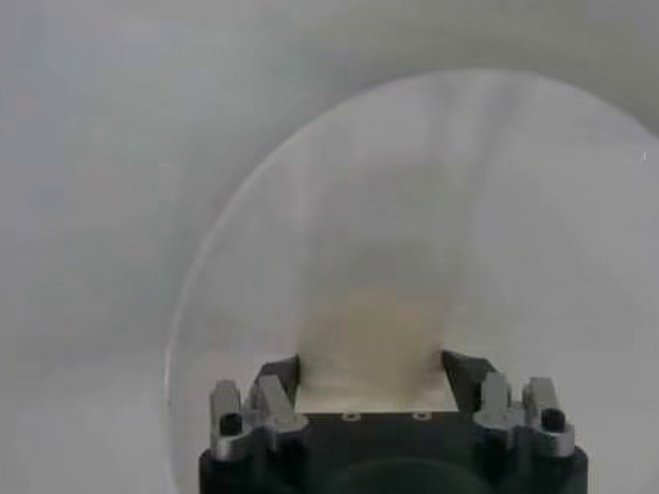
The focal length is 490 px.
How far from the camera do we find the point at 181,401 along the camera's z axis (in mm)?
232

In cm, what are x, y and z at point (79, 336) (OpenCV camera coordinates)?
(-12.0, 4.3, 23.8)

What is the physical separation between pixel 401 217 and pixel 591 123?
11.0cm

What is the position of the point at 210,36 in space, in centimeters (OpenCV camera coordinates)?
(-5.8, -10.3, 24.2)

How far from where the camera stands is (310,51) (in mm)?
249

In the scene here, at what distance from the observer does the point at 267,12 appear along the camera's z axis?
0.806 feet

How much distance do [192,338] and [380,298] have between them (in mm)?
94

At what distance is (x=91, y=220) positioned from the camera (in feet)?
0.780

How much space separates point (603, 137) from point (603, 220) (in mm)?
45

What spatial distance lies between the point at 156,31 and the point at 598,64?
236 mm

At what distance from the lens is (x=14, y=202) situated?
0.233 m

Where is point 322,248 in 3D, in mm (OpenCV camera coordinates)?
(-3, 1, 243)

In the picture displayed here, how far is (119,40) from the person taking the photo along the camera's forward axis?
0.779 ft

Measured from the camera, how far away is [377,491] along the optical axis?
12.9 cm

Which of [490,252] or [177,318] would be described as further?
[490,252]

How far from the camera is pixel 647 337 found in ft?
0.880

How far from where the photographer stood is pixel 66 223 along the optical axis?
23.6 centimetres

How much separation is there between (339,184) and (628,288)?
0.174 meters

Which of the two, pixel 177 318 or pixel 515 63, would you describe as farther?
pixel 515 63

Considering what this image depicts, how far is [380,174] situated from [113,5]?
0.492 ft
